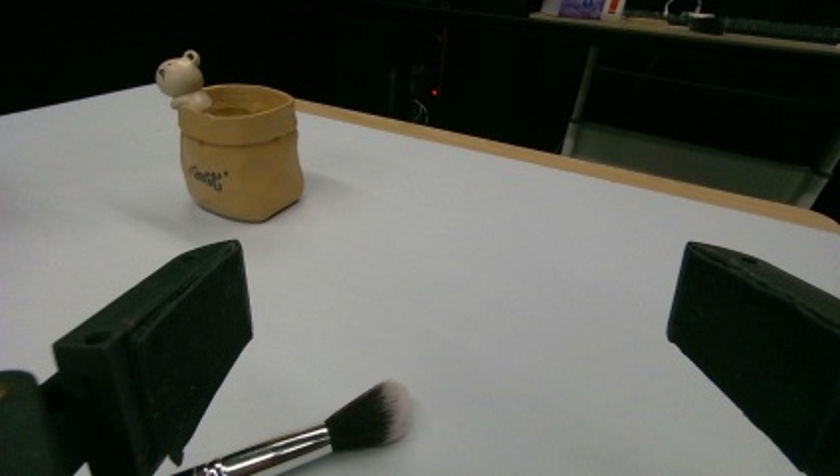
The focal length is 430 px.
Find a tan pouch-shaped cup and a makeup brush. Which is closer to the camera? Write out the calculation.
Tan pouch-shaped cup: pixel (240, 163), depth ≈ 27.6 cm
Makeup brush: pixel (369, 423), depth ≈ 16.1 cm
Compare the depths: 16.1 < 27.6
Answer: makeup brush
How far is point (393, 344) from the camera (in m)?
0.214
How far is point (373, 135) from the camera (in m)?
0.463
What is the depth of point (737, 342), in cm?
7.5
